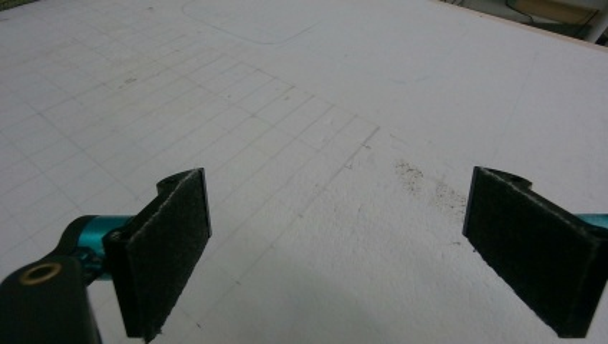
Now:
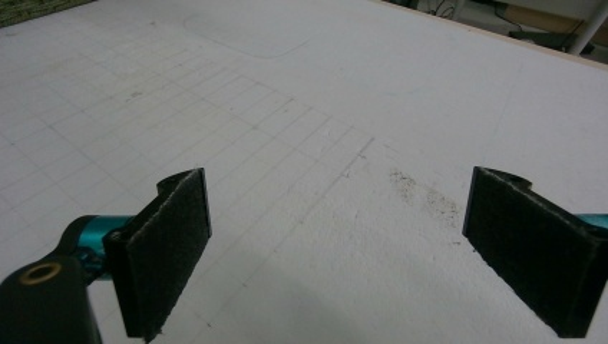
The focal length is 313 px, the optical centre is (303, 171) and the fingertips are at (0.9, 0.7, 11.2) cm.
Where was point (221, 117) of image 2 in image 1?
[218, 105]
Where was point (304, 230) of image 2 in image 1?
[303, 224]
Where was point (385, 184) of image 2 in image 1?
[390, 176]
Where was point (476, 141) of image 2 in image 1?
[488, 131]
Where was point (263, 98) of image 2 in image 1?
[263, 85]
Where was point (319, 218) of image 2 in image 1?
[319, 212]
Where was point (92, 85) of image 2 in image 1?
[85, 71]
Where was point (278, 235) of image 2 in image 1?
[276, 230]
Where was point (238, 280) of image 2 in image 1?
[231, 277]
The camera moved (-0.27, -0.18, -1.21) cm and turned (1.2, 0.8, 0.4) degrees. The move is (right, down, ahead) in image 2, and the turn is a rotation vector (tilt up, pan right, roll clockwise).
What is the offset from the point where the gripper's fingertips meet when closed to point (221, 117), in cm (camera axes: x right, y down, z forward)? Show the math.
In image 1: (218, 105)
Lens distortion: small
Corrected for the turn = (218, 105) rotated by (-1.2, -0.8, -0.4) degrees = (213, 112)
Parallax in x = 213 - 221 = -8 px, too small to triangulate
Estimated depth ≈ 24.5 cm
Right of the camera = (x - centre x) × depth / focal length = (221 - 303) × 24.5 / 313 = -6.4 cm
Down from the camera = (y - centre y) × depth / focal length = (117 - 171) × 24.5 / 313 = -4.2 cm
Offset = (right, down, depth) - fingertips = (-6.4, -4.2, 24.5) - (0.9, 0.7, 11.2) = (-7.3, -4.9, 13.3) cm
Between the fingers? no
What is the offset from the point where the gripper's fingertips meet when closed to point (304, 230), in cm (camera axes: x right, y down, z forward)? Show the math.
In image 1: (303, 224)
Lens distortion: small
Corrected for the turn = (303, 224) rotated by (-1.2, -0.8, -0.4) degrees = (299, 231)
Parallax in x = 299 - 304 = -5 px, too small to triangulate
Estimated depth ≈ 17.9 cm
Right of the camera = (x - centre x) × depth / focal length = (304 - 303) × 17.9 / 313 = 0.1 cm
Down from the camera = (y - centre y) × depth / focal length = (230 - 171) × 17.9 / 313 = 3.4 cm
Offset = (right, down, depth) - fingertips = (0.1, 3.4, 17.9) - (0.9, 0.7, 11.2) = (-0.8, 2.7, 6.7) cm
Between the fingers? no
